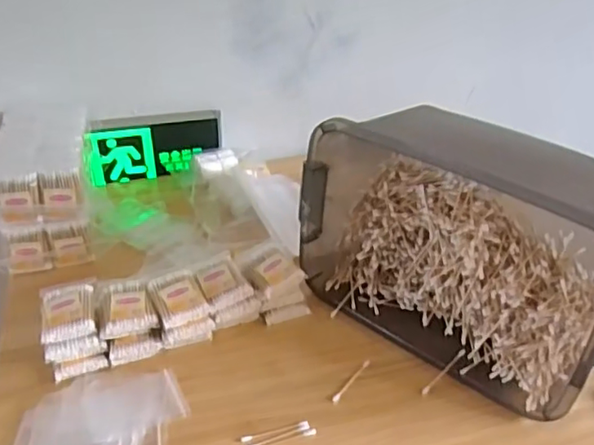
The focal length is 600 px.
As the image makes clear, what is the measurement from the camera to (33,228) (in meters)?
0.798

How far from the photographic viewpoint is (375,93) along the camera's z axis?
2.335 metres

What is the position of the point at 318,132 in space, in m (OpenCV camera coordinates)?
(0.025, -0.106, 0.701)

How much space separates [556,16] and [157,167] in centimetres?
151.0

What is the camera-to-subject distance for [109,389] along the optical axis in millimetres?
666

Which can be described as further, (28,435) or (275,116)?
(275,116)

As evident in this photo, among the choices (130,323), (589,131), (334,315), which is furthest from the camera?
(589,131)

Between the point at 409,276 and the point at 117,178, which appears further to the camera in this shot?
the point at 117,178

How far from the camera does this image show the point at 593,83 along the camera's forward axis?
6.359 ft

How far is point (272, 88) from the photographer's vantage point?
1.037 m

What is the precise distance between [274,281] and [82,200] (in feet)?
0.949

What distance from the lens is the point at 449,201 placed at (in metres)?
0.756

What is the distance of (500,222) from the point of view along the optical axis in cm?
74.2

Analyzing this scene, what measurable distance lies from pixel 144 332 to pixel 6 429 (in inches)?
6.77

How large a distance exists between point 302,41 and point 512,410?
66.4cm

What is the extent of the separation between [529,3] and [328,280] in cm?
153.3

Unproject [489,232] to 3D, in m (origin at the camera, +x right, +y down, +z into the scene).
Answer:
(0.235, 0.012, 0.728)

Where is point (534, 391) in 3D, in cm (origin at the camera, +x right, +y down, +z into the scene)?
(25.5, 18.1, 64.1)

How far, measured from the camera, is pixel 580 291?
691 millimetres

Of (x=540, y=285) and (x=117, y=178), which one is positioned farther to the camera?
(x=117, y=178)

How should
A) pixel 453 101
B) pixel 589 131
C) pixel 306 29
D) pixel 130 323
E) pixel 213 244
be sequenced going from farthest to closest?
pixel 453 101
pixel 589 131
pixel 306 29
pixel 213 244
pixel 130 323

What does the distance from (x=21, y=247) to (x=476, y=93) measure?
1756 mm

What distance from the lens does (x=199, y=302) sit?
2.301ft
